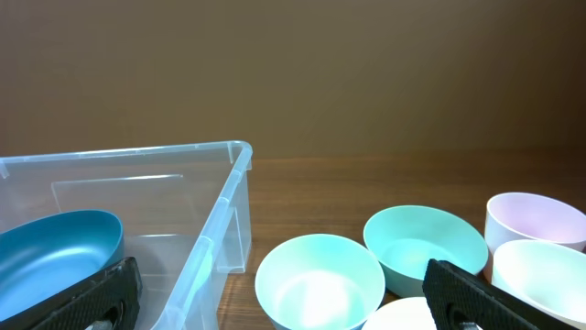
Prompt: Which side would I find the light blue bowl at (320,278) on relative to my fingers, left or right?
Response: Right.

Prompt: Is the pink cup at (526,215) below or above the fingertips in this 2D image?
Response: Above.

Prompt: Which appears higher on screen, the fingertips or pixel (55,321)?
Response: The fingertips.

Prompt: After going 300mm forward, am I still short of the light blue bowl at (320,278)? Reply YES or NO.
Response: NO.

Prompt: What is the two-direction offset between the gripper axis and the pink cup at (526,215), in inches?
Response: 9.6in to the right, 4.1in down.

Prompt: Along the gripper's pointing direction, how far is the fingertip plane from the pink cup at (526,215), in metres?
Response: 0.185m.

